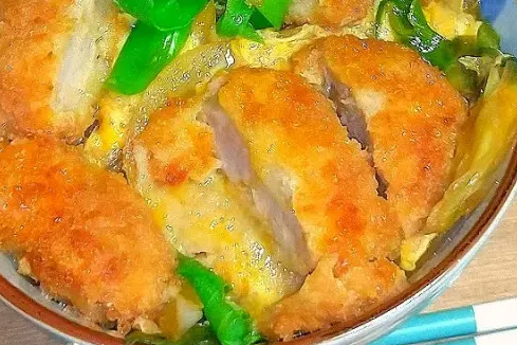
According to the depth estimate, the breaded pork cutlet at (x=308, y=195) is 30.3 cm from the camera.
